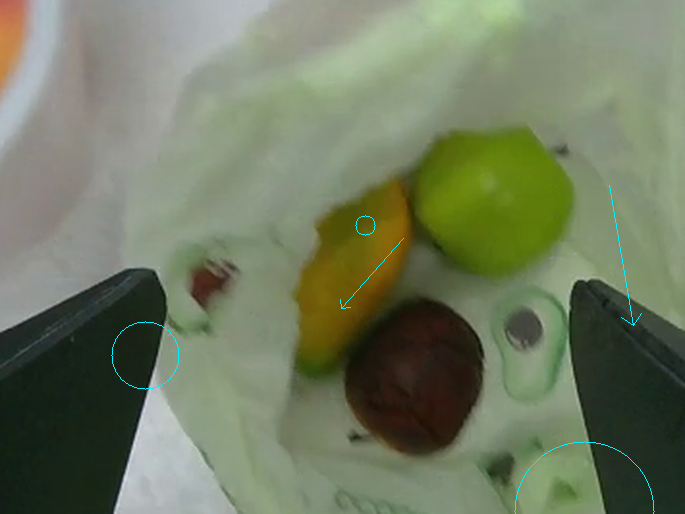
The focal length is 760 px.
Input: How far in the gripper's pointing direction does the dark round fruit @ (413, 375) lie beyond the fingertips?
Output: 7.5 cm.
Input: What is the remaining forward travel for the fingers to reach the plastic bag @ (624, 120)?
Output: 16.1 cm.
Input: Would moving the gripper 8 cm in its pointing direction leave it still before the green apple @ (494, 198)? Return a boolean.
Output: True
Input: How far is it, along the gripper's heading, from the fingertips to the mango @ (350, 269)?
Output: 11.6 cm.
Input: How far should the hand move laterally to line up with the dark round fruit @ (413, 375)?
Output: 1.5 cm to the right.
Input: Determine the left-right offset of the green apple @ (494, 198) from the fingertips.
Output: 5.2 cm to the right.
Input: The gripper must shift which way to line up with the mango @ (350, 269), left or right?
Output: Left.
